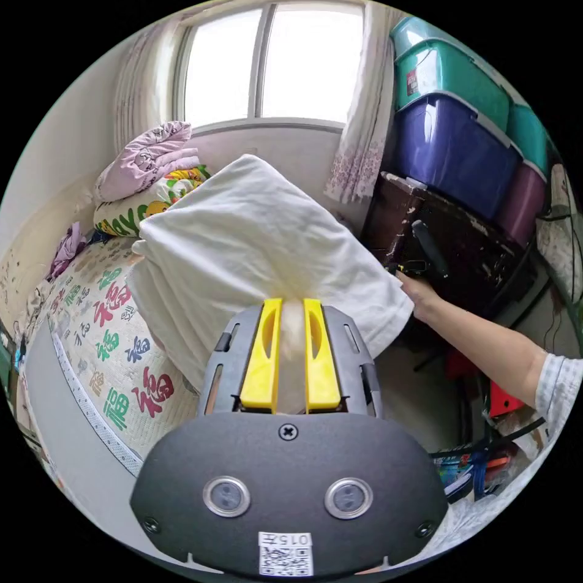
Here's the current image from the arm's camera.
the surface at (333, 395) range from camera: 6.1 centimeters
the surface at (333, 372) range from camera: 7.0 centimeters
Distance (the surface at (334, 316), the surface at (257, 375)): 5.6 centimeters
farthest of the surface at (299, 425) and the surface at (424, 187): The surface at (424, 187)
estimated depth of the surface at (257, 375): 6.9 centimeters
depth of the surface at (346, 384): 6.4 centimeters
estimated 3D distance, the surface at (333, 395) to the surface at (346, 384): 0.8 centimeters
